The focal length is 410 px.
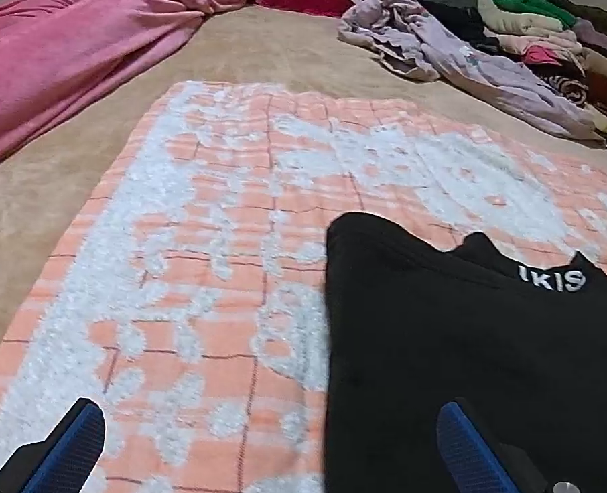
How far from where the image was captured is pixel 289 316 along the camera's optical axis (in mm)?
246

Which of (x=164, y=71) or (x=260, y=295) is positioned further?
(x=164, y=71)

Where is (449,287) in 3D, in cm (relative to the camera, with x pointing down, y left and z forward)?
(2.5, -9.8, 26.3)

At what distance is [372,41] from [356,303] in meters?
0.789

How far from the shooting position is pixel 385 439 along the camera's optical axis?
0.584 feet

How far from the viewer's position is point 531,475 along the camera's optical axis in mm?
71

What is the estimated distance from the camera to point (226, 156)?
1.309 feet

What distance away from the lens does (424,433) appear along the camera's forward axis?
186 mm

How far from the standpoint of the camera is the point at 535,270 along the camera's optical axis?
0.308m

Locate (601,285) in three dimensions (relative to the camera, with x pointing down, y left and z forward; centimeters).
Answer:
(2.8, -28.5, 31.7)

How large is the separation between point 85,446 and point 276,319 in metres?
0.161

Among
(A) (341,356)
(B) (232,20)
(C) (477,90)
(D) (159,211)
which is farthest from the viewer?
(B) (232,20)

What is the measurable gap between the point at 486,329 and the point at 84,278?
26.6 cm

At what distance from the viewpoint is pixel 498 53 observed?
1415 mm

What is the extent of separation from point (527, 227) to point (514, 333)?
18.8cm

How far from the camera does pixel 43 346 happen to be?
0.652 ft

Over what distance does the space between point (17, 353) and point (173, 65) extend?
0.608 m

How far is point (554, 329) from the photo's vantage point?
26.3cm

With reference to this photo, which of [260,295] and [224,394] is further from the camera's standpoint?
[260,295]

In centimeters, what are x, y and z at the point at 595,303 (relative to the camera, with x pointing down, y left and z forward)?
(4.1, -26.2, 29.7)

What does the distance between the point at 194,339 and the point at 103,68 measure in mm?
498

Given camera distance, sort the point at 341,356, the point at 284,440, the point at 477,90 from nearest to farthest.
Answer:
the point at 284,440 < the point at 341,356 < the point at 477,90

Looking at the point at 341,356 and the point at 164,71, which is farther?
the point at 164,71
